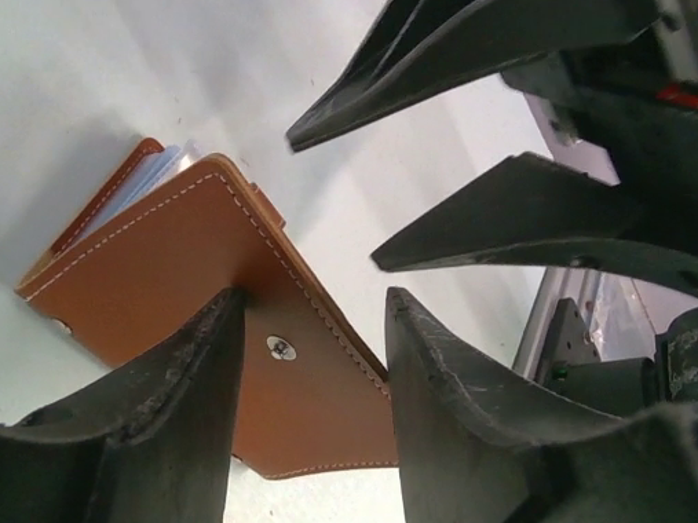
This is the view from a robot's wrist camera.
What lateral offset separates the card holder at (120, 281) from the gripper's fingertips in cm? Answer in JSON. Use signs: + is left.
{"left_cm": 5.0}
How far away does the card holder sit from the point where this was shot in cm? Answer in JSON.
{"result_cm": 15.2}
